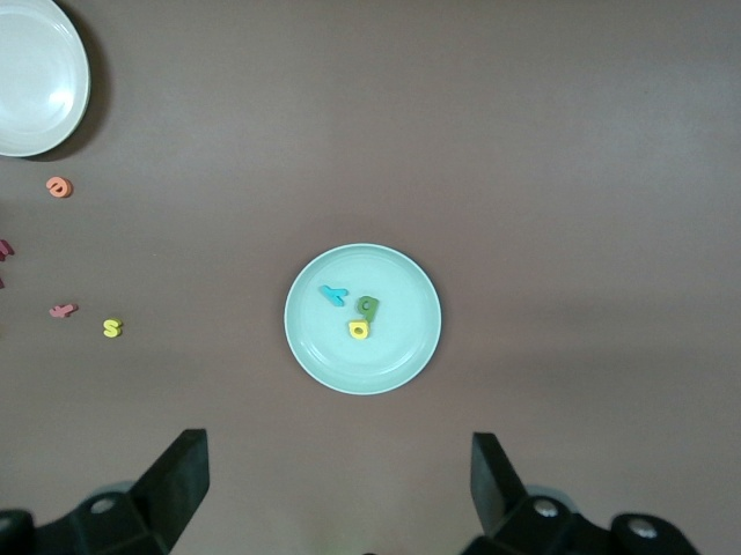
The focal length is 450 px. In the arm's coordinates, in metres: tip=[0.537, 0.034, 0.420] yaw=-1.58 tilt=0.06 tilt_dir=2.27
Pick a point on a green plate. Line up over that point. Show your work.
Green plate: pixel (394, 360)
Spot straight below the gripper: (376, 275)
Offset right in the image ≈ 0.022 m
Offset up in the image ≈ -0.113 m
Image right, in the arm's axes = (cos(yaw), sin(yaw)) = (cos(-1.58), sin(-1.58)) = (-0.009, -1.000)
Image up, in the arm's axes = (-sin(yaw), cos(yaw)) = (1.000, -0.009)
Move = offset right * image right + offset up * image up = 0.022 * (-0.009, -1.000) + (-0.113) * (1.000, -0.009) = (-0.113, -0.021) m
New position = tip + move = (0.537, 0.034) + (-0.113, -0.021) = (0.424, 0.013) m
Distance to move = sqrt((-0.113)^2 + (-0.021)^2) = 0.115 m
Already lined up (within 0.02 m)? 0.115 >= 0.02, so no
